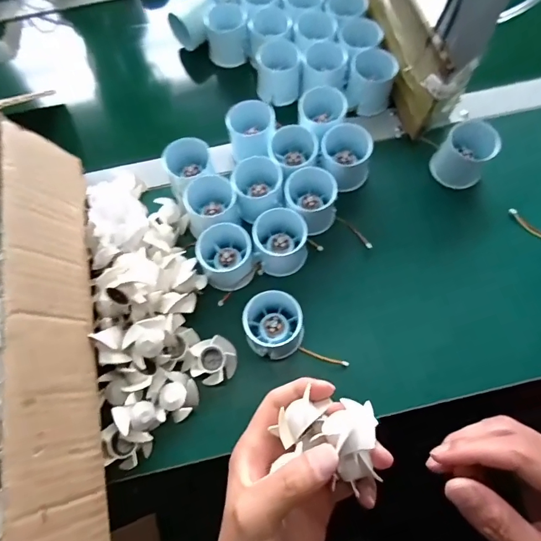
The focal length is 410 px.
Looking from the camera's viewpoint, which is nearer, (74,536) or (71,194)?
(74,536)

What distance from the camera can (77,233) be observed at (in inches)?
15.16

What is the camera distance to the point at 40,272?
327 millimetres

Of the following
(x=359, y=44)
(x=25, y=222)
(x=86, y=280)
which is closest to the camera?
(x=25, y=222)

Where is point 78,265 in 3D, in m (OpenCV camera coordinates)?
(-0.175, -0.004, 0.371)

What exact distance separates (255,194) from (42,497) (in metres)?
0.316

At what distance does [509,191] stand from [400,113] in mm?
257

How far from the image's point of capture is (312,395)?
276 mm

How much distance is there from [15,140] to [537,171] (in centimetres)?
64.3

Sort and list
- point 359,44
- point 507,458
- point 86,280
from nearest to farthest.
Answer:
point 507,458, point 86,280, point 359,44

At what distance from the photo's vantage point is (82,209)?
400mm

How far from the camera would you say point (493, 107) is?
22.98 inches

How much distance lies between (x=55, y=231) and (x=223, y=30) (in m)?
0.349

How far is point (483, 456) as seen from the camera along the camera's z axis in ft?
0.777

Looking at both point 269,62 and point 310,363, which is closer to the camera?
point 310,363

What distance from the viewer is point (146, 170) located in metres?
0.478

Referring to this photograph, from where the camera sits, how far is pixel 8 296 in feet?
0.977

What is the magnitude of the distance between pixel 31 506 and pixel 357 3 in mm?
619

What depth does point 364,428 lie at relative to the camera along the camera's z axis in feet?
0.817

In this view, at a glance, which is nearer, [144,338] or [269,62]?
[144,338]

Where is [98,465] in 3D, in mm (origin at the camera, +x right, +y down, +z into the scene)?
(-138, 156, 325)

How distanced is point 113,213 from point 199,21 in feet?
0.932

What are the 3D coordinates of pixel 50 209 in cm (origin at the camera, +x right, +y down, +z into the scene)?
(-19.6, -5.4, 36.3)
